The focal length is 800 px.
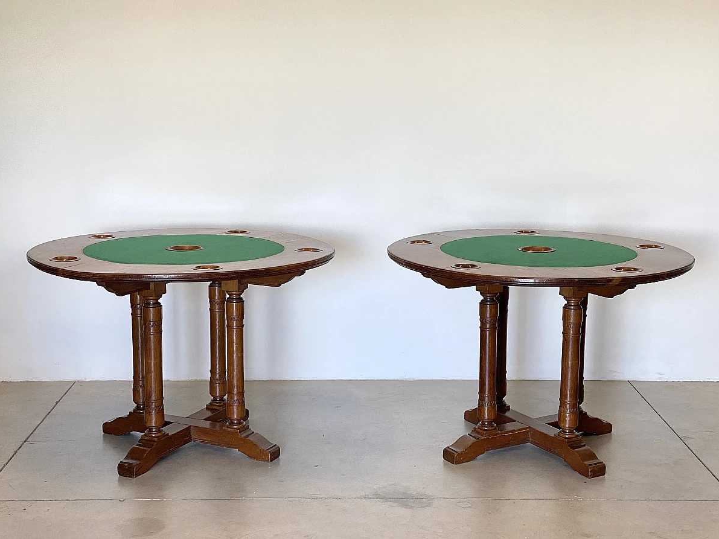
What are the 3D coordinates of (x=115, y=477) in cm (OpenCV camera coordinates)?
(-96, 82, 313)

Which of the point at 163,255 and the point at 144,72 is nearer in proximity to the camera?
the point at 163,255

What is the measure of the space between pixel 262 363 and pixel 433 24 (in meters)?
2.00

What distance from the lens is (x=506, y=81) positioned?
161 inches

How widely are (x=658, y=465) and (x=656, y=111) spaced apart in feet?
6.12

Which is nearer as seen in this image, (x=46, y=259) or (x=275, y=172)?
(x=46, y=259)

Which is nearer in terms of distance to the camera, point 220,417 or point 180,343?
point 220,417

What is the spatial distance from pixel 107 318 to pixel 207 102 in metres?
1.28

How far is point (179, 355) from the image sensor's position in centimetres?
432

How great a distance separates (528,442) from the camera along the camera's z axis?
340 centimetres

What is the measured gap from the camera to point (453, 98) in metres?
4.09

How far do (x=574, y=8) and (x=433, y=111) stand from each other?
0.87m

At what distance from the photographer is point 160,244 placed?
347 centimetres

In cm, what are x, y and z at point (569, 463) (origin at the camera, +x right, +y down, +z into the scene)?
(85, 78, 321)

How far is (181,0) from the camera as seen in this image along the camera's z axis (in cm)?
400

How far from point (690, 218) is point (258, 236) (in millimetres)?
2291

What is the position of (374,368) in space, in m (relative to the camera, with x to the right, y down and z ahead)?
(0.08, 0.54, 4.35)

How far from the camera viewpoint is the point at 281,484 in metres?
3.07

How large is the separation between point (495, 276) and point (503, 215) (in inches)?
56.5

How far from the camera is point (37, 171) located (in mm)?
4137

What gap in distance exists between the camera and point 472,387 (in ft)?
13.8
